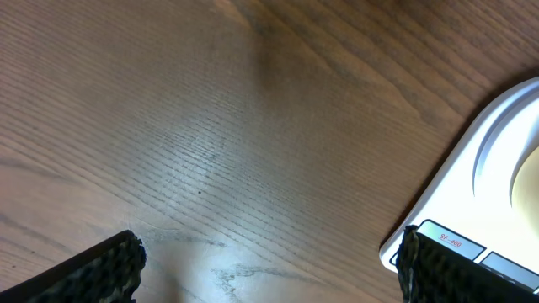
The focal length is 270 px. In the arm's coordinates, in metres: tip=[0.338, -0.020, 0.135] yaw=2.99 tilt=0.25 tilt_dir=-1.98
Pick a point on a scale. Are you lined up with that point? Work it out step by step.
Scale: at (463, 215)
Where the gripper would land: (259, 155)
Offset right in the image ≈ 0.172 m
Offset up in the image ≈ -0.047 m
Image right, in the arm's axes = (cos(yaw), sin(yaw)) = (cos(2.99), sin(2.99)) = (-0.989, 0.151)
Image up, in the arm's axes = (-sin(yaw), cos(yaw)) = (-0.151, -0.989)
Move = offset right * image right + offset up * image up = 0.172 * (-0.989, 0.151) + (-0.047) * (-0.151, -0.989) = (-0.163, 0.072) m
New position = tip + move = (0.338, -0.020) + (-0.163, 0.072) = (0.175, 0.052) m
Length of the move = sqrt((-0.163)^2 + 0.072^2) = 0.178 m
Lined up (within 0.02 m)? 0.178 >= 0.02, so no
